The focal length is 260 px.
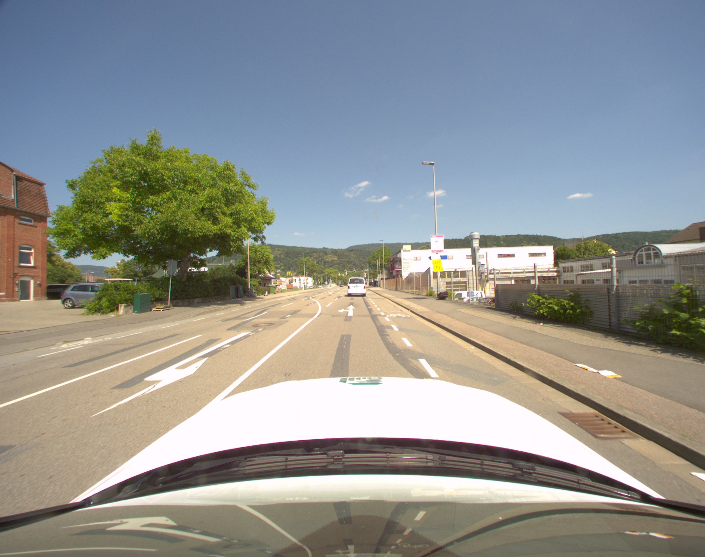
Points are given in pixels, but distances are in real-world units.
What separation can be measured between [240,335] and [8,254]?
33.8 meters

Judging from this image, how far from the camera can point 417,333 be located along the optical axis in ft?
26.5

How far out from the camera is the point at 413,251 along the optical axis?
6416cm

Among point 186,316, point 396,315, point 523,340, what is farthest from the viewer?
point 186,316

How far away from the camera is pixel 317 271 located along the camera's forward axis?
72146 millimetres

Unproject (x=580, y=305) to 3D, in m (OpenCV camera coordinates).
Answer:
(5.78, 0.73, 6.83)

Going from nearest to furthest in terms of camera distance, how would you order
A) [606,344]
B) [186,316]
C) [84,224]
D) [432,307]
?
1. [606,344]
2. [432,307]
3. [186,316]
4. [84,224]

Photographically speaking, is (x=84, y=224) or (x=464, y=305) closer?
(x=464, y=305)

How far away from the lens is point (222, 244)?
74.7 ft

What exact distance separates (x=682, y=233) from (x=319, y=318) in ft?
270

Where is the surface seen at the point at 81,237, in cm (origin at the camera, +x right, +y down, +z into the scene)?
(-1750, -245, 1673)

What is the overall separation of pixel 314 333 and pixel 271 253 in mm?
31825

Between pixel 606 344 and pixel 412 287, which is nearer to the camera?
pixel 606 344

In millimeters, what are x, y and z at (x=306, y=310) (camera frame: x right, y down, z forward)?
(-2961, 1913, 15399)

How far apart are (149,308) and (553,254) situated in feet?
255

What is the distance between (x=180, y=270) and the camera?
67.1 ft

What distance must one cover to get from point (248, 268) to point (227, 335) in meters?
26.7

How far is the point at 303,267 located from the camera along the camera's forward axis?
70.3 m

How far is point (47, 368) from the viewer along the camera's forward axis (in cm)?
569

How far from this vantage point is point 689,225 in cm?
5573

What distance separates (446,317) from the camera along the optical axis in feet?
34.8

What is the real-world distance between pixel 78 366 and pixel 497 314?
1190 centimetres

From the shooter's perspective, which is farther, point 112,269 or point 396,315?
point 112,269
